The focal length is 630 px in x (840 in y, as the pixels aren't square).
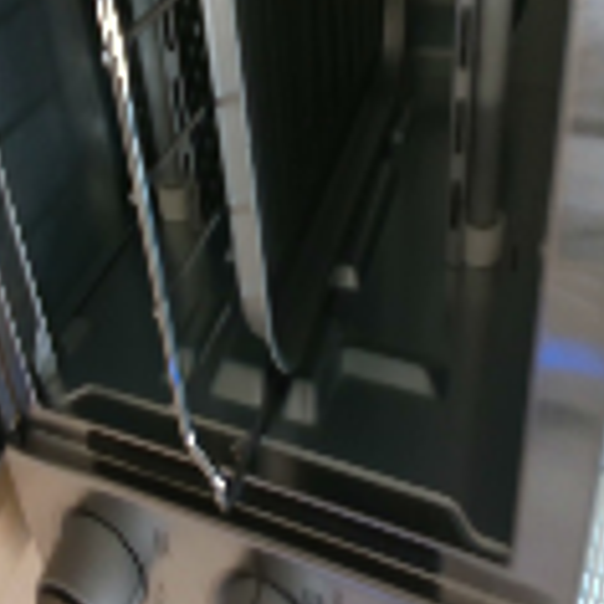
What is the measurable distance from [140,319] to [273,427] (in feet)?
0.240

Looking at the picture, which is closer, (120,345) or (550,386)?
(550,386)

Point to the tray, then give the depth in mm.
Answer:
[243,212], 189 mm

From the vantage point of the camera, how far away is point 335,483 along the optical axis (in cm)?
20.2

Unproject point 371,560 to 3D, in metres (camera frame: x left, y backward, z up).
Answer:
(-0.021, -0.195, -0.060)

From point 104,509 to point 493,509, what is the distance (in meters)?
0.136

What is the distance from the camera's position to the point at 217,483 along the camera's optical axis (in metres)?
0.189

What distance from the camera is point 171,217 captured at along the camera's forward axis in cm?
28.6

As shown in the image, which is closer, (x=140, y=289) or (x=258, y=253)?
(x=258, y=253)

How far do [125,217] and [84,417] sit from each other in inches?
3.33

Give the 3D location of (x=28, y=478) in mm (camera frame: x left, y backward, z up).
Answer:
(103, -239, -50)

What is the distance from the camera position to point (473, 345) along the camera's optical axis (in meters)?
0.231

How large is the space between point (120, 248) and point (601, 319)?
20.8 cm

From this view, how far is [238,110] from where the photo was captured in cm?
17.6

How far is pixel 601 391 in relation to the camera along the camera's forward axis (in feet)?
0.481

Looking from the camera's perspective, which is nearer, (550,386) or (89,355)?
(550,386)

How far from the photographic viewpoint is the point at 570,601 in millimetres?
173

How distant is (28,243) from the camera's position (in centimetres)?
23.1
